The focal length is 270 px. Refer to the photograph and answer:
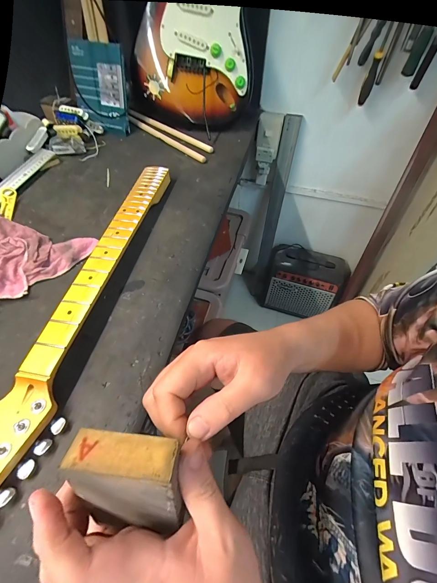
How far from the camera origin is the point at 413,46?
0.719 metres

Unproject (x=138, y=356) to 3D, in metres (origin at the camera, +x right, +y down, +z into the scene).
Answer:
(-0.110, 0.090, 0.368)

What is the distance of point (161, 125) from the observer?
717 mm

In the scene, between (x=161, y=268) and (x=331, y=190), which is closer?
(x=161, y=268)

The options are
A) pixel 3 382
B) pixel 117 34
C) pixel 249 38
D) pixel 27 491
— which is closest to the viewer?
pixel 27 491

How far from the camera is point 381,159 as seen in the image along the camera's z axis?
1.022 metres

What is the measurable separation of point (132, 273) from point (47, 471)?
0.918 feet

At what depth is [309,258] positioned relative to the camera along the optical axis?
1.153 m

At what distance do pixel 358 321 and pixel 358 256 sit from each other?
93.7cm

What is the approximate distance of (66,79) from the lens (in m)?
0.660

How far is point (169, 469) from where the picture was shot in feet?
0.537

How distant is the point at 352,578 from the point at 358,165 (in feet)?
3.854

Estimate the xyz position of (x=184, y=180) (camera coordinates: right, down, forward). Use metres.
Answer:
(-0.076, -0.245, 0.592)

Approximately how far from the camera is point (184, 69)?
24.87 inches

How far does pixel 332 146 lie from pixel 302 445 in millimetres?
955

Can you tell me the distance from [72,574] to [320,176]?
1.239 m

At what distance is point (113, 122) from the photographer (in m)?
0.685

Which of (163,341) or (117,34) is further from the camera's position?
(117,34)

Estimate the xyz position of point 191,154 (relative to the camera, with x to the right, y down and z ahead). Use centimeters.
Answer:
(-6.6, -33.4, 65.2)

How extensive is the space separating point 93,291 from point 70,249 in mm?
127

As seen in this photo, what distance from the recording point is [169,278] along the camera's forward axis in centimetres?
44.8

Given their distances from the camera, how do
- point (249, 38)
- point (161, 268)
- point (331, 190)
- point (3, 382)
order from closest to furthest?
point (3, 382) < point (161, 268) < point (249, 38) < point (331, 190)

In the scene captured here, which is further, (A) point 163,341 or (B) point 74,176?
(B) point 74,176
